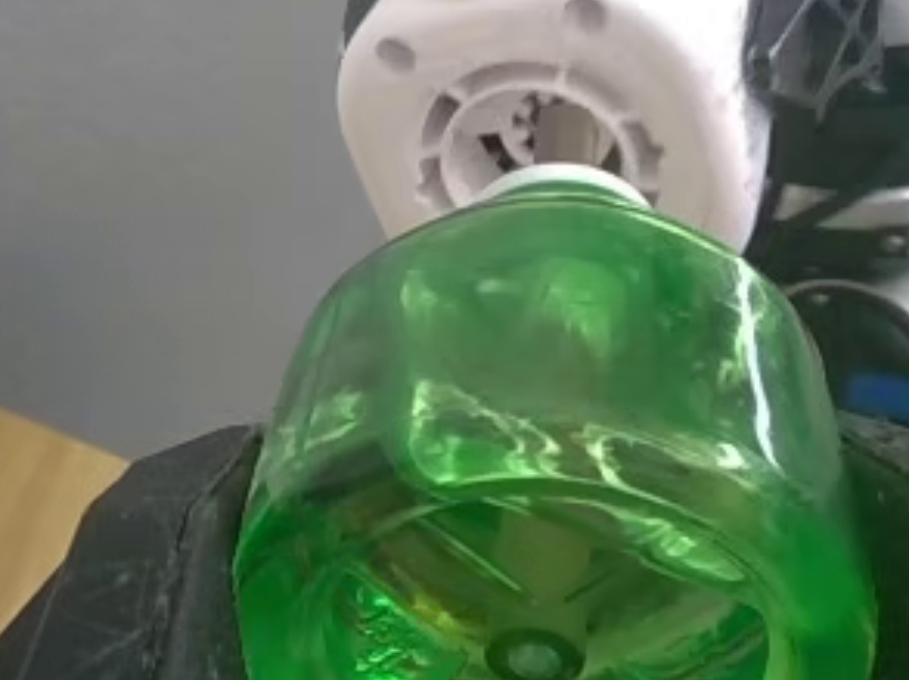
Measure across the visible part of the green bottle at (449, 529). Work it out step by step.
True size ≈ 4.2 cm
Endpoints: (238, 575), (835, 447)
Size in the image = sqrt((835 - 238)^2 + (575 - 447)^2) = 611 px
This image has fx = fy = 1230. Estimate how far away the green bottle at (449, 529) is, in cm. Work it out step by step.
Depth = focal length * true size / size in the image = 1230 * 4.2 / 611 = 8.5 cm
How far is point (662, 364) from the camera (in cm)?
8.4
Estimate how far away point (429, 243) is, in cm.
9.6
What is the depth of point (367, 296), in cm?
9.4
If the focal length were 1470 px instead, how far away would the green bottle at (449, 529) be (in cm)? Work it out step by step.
Depth = focal length * true size / size in the image = 1470 * 4.2 / 611 = 10.1 cm
